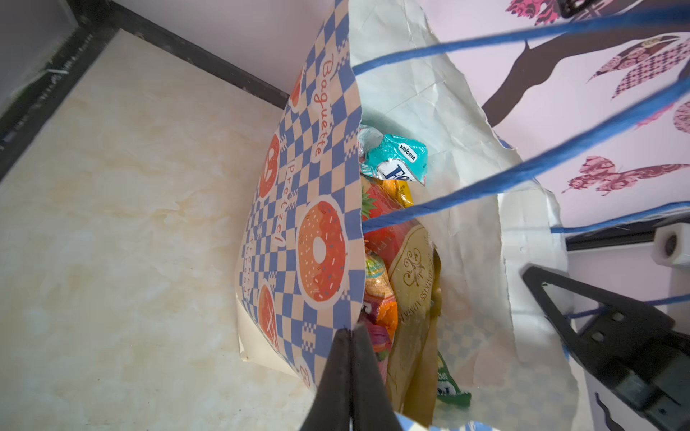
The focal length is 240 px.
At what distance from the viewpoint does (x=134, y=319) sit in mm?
249

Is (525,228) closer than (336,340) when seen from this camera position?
No

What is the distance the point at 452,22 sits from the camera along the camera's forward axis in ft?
0.983

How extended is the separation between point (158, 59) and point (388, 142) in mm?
335

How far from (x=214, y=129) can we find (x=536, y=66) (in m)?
0.458

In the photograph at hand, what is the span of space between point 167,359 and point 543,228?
40.4cm

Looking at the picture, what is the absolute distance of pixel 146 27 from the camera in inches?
13.11

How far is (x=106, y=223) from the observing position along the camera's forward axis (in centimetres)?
25.8

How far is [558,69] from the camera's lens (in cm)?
33.4

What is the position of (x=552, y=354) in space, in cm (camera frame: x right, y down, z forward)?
(18.0, 12.2, 21.1)

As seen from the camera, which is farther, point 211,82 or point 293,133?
point 211,82

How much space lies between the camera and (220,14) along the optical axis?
0.325 m

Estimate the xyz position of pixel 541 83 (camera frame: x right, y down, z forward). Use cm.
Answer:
(28.7, -17.0, 35.6)

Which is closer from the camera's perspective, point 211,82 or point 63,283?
point 63,283

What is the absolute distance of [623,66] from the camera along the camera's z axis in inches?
12.61

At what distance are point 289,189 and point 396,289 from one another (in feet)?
0.389

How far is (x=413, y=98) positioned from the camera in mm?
230
